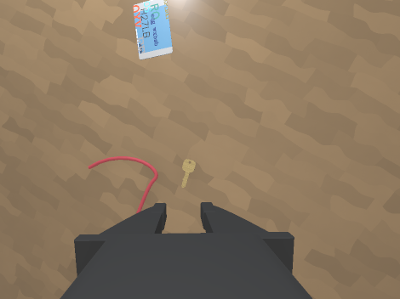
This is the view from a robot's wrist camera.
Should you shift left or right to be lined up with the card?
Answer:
left
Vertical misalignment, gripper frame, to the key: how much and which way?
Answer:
up 1.8 centimeters
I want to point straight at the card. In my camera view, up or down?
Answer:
up
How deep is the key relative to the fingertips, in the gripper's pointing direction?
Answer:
11.6 centimeters
